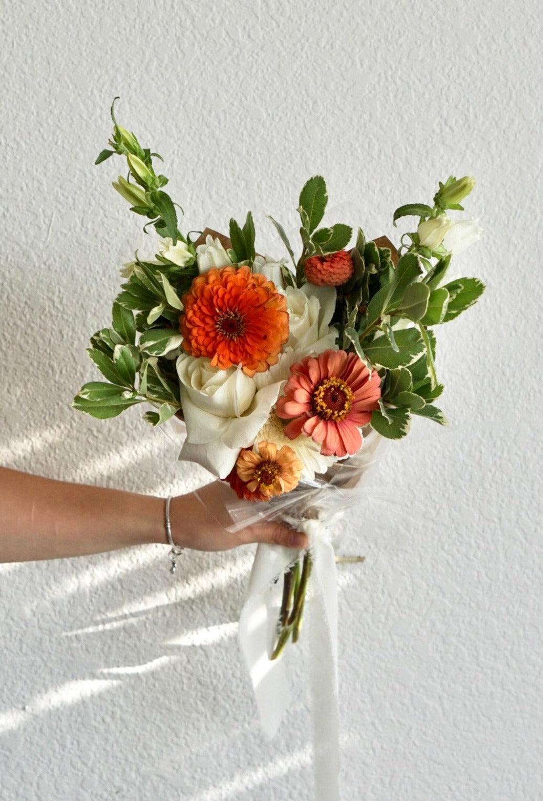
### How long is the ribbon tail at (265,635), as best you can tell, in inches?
approximately 6.9 inches

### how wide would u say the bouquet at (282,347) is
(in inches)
approximately 13.0 inches

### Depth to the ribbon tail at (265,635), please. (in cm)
approximately 96.8 centimeters

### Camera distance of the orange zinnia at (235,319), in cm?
approximately 71.0 centimeters

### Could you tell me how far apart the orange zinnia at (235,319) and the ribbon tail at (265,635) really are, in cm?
approximately 37.3 centimeters

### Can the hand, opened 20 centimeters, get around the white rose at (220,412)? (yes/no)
yes

